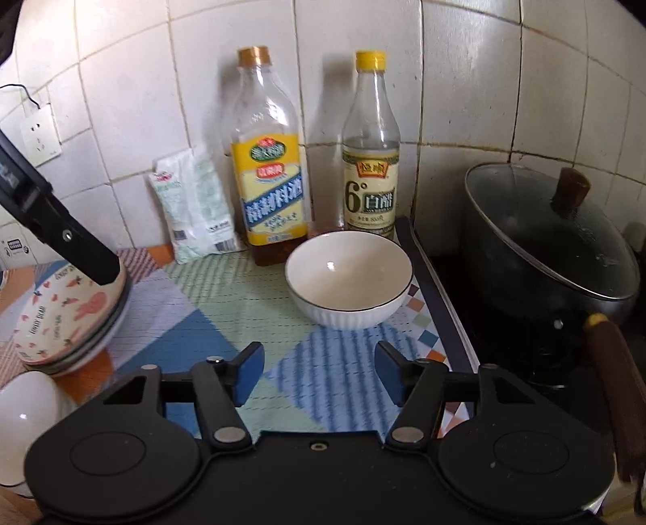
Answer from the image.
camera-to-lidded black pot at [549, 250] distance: 0.21 m
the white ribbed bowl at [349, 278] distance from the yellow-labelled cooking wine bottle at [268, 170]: 0.14 m
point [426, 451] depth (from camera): 0.05 m
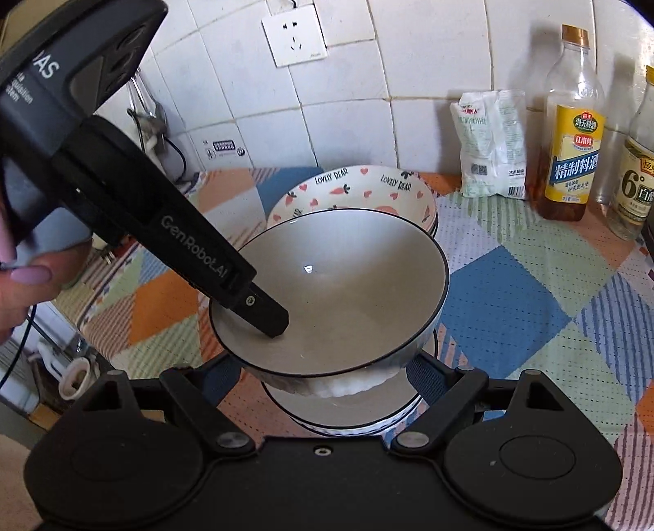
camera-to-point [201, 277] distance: 0.10 m
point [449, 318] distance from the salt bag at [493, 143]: 0.23 m
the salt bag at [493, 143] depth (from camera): 0.31 m
